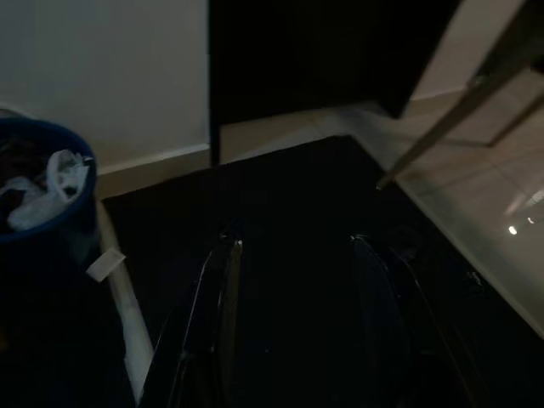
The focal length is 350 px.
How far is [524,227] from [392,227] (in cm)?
47.4

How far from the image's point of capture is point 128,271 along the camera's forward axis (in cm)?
88.7

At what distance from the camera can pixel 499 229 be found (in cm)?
113.0

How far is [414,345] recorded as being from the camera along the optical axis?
6.6cm

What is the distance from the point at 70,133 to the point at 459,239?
3.653ft

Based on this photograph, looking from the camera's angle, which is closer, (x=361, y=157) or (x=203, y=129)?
(x=203, y=129)

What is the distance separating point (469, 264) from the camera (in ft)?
3.363

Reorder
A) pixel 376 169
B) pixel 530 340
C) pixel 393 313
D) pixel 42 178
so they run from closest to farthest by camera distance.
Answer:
pixel 393 313 → pixel 42 178 → pixel 530 340 → pixel 376 169

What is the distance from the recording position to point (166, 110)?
0.926 metres

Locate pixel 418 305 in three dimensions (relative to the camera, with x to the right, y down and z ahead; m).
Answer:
(0.031, 0.022, 0.074)

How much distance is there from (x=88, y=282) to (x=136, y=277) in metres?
0.113

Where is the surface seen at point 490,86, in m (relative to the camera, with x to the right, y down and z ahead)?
(0.502, -0.262, 0.800)

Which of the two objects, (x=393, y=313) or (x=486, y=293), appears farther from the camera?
(x=486, y=293)

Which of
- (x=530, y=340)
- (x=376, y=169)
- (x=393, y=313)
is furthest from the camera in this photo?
(x=376, y=169)

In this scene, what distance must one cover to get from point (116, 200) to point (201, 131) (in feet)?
1.039

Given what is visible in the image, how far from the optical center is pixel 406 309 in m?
0.073

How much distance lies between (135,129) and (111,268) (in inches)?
14.37

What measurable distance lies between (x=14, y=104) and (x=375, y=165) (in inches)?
41.05

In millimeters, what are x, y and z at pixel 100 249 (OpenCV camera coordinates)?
(-447, 129, 907)

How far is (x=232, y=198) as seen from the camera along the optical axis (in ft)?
3.478

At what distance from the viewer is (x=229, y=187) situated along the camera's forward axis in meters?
1.086

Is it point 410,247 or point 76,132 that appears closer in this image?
point 76,132

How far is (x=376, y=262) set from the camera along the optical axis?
90mm
